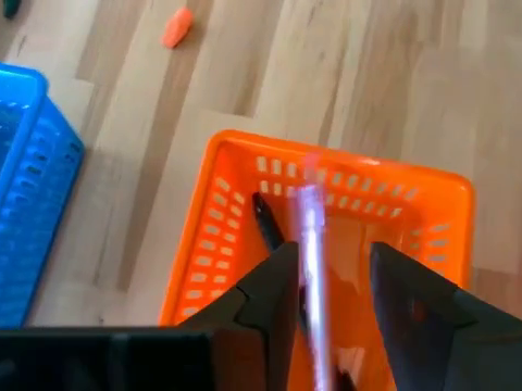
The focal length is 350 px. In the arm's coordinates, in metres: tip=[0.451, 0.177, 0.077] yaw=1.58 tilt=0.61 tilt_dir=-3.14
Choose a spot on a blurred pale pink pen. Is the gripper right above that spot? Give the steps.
Blurred pale pink pen: pixel (311, 244)
Spot straight below the gripper: (327, 274)
Offset right in the picture ≈ -0.009 m
Offset up in the picture ≈ 0.013 m
Picture right, in the arm's axes = (cos(yaw), sin(yaw)) = (cos(1.58), sin(1.58)) = (-0.009, 1.000)
Picture up, in the arm's axes = (-sin(yaw), cos(yaw)) = (-1.000, -0.009)
Move = offset right · picture right + offset up · picture up = -0.009 · (-0.009, 1.000) + 0.013 · (-1.000, -0.009) = (-0.013, -0.009) m
New position = tip + move = (0.451, 0.177) + (-0.013, -0.009) = (0.438, 0.168) m
Distance to move = √((-0.013)² + (-0.009)²) = 0.016 m
Lined up (within 0.02 m)? 0.016 < 0.02, so yes
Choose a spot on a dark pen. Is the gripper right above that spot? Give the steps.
Dark pen: pixel (265, 221)
Spot straight below the gripper: (327, 274)
Offset right in the picture ≈ -0.033 m
Offset up in the picture ≈ 0.027 m
Picture right, in the arm's axes = (cos(yaw), sin(yaw)) = (cos(1.58), sin(1.58)) = (-0.009, 1.000)
Picture up, in the arm's axes = (-sin(yaw), cos(yaw)) = (-1.000, -0.009)
Move = offset right · picture right + offset up · picture up = -0.033 · (-0.009, 1.000) + 0.027 · (-1.000, -0.009) = (-0.027, -0.033) m
New position = tip + move = (0.451, 0.177) + (-0.027, -0.033) = (0.424, 0.144) m
Distance to move = √((-0.027)² + (-0.033)²) = 0.043 m
Lined up (within 0.02 m)? 0.043 ≥ 0.02, so no
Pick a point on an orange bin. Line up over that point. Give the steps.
Orange bin: pixel (230, 196)
Spot straight below the gripper: (327, 274)
Offset right in the picture ≈ -0.048 m
Offset up in the picture ≈ 0.035 m
Picture right, in the arm's axes = (cos(yaw), sin(yaw)) = (cos(1.58), sin(1.58)) = (-0.009, 1.000)
Picture up, in the arm's axes = (-sin(yaw), cos(yaw)) = (-1.000, -0.009)
Move = offset right · picture right + offset up · picture up = -0.048 · (-0.009, 1.000) + 0.035 · (-1.000, -0.009) = (-0.035, -0.048) m
New position = tip + move = (0.451, 0.177) + (-0.035, -0.048) = (0.416, 0.129) m
Distance to move = √((-0.035)² + (-0.048)²) = 0.059 m
Lined up before the move (within 0.02 m)? 0.059 ≥ 0.02, so no
